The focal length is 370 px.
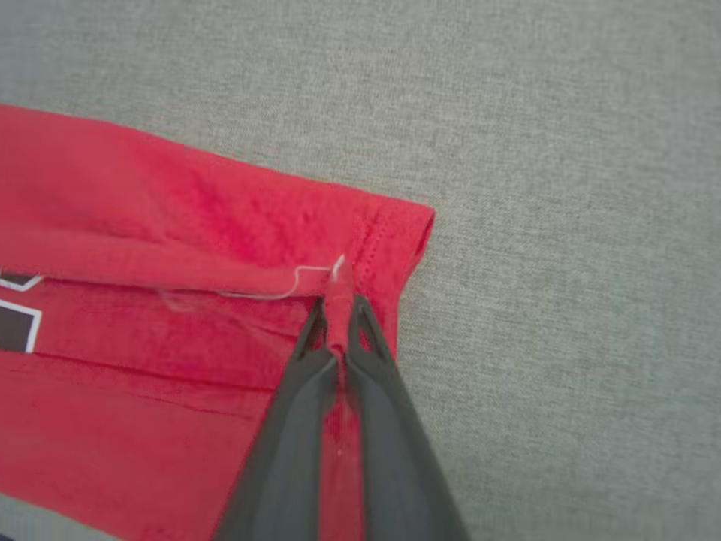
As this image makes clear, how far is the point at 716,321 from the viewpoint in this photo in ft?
0.443

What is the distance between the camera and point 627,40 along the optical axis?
15.5cm

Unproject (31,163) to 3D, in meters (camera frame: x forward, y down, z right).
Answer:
(0.137, -0.045, -0.136)

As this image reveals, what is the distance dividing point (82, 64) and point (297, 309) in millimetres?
154

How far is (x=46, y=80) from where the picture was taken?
0.153m

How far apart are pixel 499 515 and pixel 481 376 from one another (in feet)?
0.155

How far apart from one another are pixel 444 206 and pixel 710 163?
0.103 meters

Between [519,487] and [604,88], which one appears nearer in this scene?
[519,487]

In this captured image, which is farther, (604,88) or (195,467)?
(604,88)

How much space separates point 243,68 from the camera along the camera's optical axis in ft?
0.499

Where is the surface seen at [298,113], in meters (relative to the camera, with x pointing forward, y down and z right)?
(0.148, -0.064, -0.025)

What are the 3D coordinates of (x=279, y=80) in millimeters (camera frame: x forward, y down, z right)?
(151, -80, -34)

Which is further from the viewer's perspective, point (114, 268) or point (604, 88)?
point (604, 88)

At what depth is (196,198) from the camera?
0.445ft

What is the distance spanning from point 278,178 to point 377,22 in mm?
83

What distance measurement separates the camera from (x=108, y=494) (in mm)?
126

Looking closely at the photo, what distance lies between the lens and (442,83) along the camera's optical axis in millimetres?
151

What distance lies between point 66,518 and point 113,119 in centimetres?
16.4

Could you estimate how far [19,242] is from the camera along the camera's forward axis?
133mm

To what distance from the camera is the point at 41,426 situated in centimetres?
12.9

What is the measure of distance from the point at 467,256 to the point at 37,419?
0.578 feet
